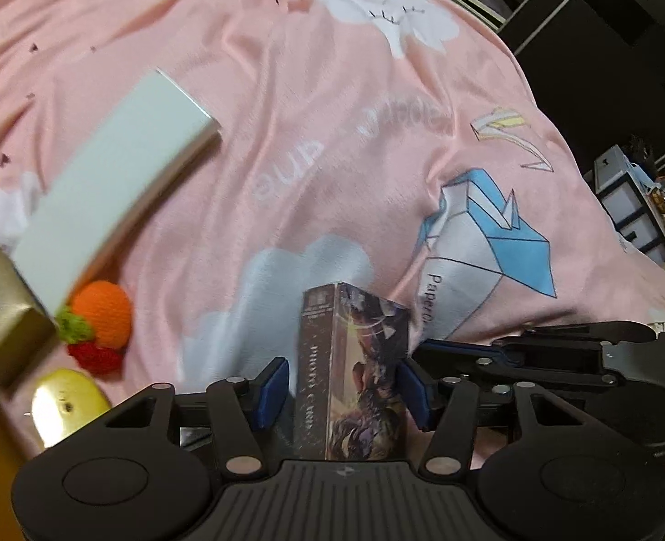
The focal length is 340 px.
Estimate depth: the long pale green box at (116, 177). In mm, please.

~168mm

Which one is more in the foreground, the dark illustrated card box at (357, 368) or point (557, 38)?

The dark illustrated card box at (357, 368)

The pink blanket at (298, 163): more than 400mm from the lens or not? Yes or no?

No

